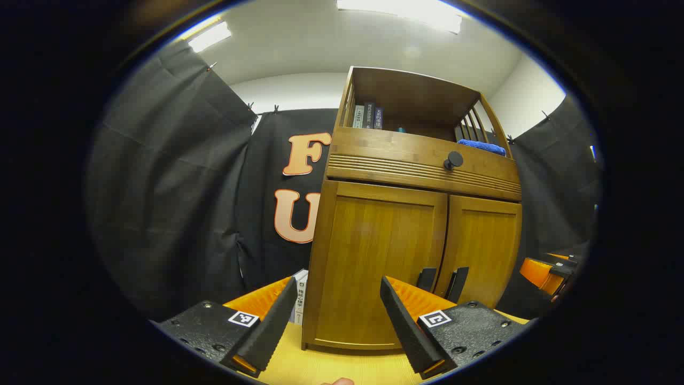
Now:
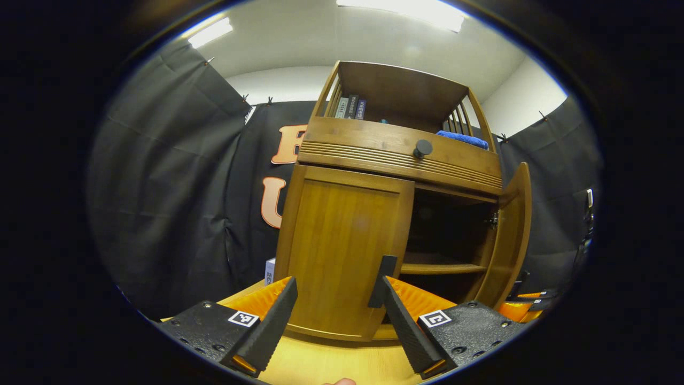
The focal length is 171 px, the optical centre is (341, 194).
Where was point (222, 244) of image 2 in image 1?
[235, 259]
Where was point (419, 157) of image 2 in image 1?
[449, 169]
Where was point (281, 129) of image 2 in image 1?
[290, 139]
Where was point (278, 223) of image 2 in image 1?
[298, 238]
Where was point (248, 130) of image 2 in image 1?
[255, 140]
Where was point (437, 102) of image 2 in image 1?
[450, 108]
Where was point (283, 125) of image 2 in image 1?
[292, 135]
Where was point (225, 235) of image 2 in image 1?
[237, 250]
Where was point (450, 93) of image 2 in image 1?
[463, 99]
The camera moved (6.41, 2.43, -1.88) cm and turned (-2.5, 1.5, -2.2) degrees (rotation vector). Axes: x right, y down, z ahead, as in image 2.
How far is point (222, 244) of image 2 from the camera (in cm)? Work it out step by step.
Match in image 1: (235, 259)
Lens distortion: too large to triangulate
Depth ≈ 83.8 cm
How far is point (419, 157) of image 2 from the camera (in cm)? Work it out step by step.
Match in image 1: (449, 169)
Lens distortion: too large to triangulate
Depth ≈ 36.1 cm
